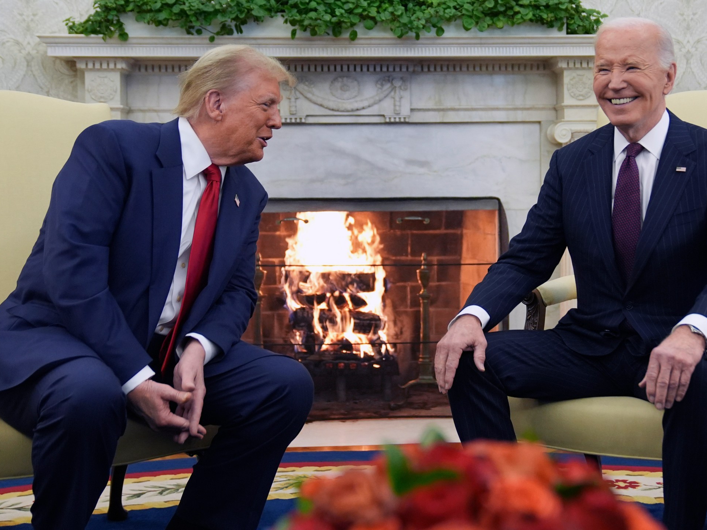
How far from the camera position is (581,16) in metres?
3.29

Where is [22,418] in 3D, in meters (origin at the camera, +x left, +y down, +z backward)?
(0.64, 0.30, -1.51)

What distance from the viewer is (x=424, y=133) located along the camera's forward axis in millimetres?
3461

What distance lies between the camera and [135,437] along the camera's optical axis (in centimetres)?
160

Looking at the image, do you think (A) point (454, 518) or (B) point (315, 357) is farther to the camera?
(B) point (315, 357)

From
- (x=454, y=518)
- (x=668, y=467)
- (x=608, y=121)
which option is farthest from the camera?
(x=608, y=121)

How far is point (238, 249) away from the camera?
1.82 metres

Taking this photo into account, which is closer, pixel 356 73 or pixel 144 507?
pixel 144 507

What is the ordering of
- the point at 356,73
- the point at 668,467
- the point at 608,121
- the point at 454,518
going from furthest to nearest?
the point at 356,73 → the point at 608,121 → the point at 668,467 → the point at 454,518

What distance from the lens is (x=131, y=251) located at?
5.57 feet

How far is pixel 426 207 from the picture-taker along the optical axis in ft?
11.4

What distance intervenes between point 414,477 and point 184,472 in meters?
2.18

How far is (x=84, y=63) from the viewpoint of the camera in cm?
333

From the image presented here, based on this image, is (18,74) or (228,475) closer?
(228,475)

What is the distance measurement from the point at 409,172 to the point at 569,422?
1.99 m

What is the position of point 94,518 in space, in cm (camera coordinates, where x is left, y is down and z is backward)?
(71, 70, -216)

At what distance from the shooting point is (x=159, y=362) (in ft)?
5.71

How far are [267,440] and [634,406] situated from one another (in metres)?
0.78

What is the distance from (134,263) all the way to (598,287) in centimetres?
107

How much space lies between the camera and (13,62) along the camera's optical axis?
3.52 m

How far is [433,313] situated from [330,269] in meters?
0.50

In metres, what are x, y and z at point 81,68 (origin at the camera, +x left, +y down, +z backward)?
(1.16, -0.84, -3.36)

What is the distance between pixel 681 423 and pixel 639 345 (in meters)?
0.26
